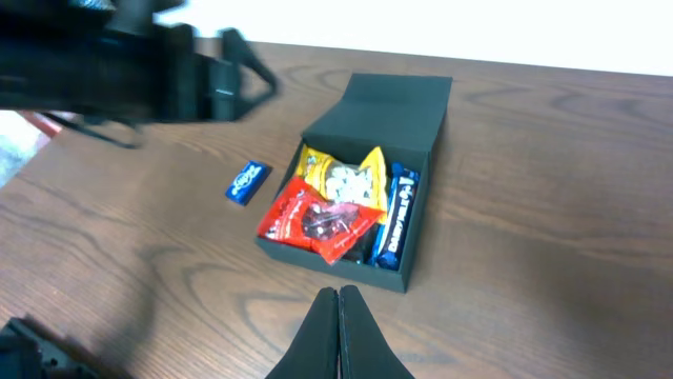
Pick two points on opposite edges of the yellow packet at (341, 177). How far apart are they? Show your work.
Actual span ≈ 12.9 cm
Edges: (302, 177), (386, 179)
Span in pixels = sqrt((386 - 302)^2 + (179 - 177)^2) = 84 px
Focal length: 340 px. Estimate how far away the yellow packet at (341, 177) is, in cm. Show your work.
Distance from the camera = focal length * actual span / span in pixels = 340 * 12.9 / 84 = 52.2 cm
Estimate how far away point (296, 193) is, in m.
0.498
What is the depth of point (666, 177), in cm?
45.5
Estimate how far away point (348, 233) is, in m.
0.426
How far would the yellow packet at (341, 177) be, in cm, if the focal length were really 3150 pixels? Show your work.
Distance from the camera = focal length * actual span / span in pixels = 3150 * 12.9 / 84 = 483.8 cm
